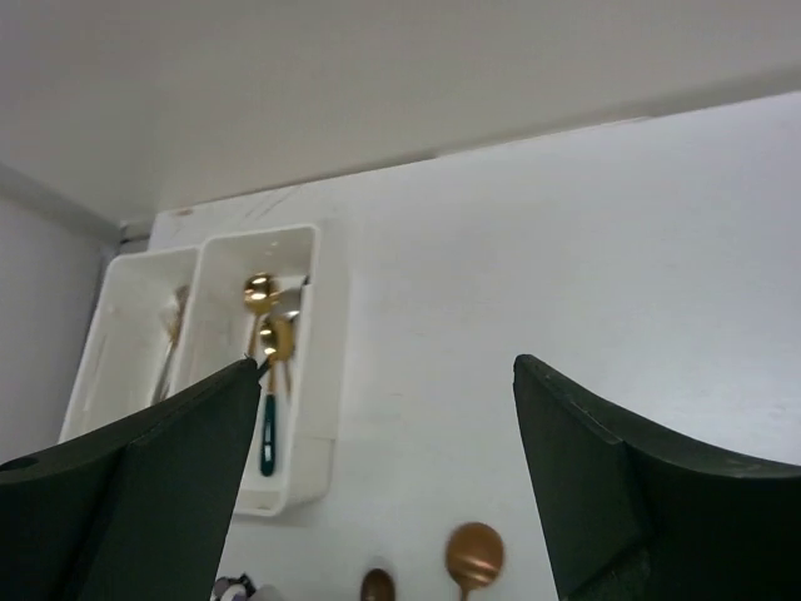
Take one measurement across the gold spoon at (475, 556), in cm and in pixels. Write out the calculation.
Real size ≈ 4.8 cm
Opposite edges: (448, 569), (502, 545)
Size in pixels = sqrt((502 - 448)^2 + (569 - 545)^2) = 59 px
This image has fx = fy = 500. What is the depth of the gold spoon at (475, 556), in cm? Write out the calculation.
Depth = focal length * real size / size in pixels = 500 * 4.8 / 59 = 40.7 cm
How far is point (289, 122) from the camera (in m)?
0.525
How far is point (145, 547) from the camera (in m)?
0.084
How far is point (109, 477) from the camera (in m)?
0.074
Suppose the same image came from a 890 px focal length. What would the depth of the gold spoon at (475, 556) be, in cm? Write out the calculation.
Depth = focal length * real size / size in pixels = 890 * 4.8 / 59 = 72.4 cm
